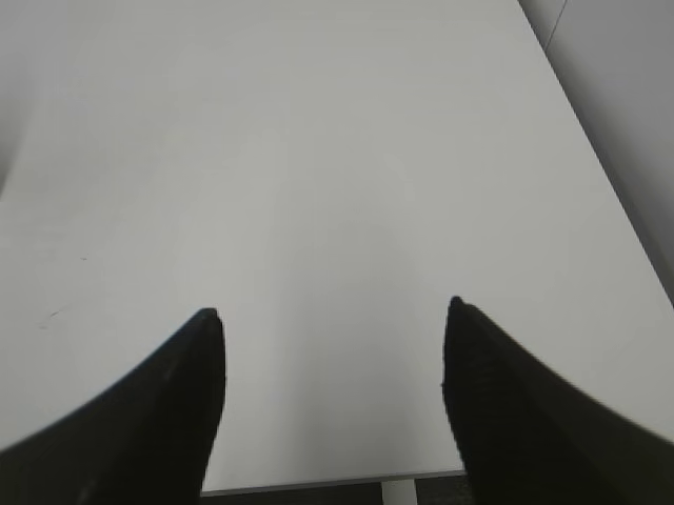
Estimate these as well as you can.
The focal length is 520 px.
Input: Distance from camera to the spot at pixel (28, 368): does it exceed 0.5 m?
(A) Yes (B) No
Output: (B) No
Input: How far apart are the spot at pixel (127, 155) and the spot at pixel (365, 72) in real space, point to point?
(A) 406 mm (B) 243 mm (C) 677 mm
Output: (B) 243 mm
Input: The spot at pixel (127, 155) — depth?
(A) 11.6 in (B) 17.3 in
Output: (B) 17.3 in
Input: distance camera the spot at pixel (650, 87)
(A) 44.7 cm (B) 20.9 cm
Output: (A) 44.7 cm
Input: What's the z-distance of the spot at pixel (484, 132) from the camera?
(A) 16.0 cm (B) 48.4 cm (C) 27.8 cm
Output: (B) 48.4 cm
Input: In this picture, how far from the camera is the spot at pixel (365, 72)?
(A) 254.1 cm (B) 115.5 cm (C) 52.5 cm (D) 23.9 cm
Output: (C) 52.5 cm
